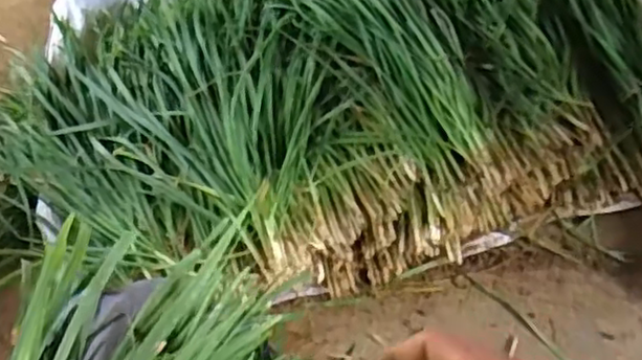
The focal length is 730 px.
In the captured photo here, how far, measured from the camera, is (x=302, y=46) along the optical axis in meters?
0.805

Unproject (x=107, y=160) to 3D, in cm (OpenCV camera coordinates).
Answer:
(-24.3, -2.2, 82.6)

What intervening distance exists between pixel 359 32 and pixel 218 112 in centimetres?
18.7

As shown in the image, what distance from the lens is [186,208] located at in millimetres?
776

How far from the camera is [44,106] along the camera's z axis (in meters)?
0.892

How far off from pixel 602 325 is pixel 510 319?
10.0 centimetres

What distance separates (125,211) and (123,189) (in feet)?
0.088

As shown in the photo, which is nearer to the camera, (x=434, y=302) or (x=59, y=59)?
(x=434, y=302)

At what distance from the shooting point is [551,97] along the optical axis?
0.785 m

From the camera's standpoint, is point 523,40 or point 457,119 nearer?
point 457,119

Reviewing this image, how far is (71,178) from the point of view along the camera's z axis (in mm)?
828

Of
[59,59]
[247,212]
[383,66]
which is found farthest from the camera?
[59,59]

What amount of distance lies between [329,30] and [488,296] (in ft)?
1.152

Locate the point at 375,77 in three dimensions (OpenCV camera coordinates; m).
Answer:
(0.059, -0.112, 0.792)

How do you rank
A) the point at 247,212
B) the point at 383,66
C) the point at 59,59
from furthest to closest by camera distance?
the point at 59,59 > the point at 383,66 > the point at 247,212

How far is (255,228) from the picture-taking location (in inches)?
28.06

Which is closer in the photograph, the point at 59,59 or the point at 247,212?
the point at 247,212

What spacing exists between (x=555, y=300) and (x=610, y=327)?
0.205 ft

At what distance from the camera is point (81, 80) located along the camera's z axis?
899 mm

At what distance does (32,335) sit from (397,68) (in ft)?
1.798

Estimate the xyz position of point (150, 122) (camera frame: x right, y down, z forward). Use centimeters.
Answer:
(-19.0, -6.4, 80.8)

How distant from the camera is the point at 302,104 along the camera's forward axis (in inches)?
29.85

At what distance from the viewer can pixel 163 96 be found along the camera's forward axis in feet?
2.757
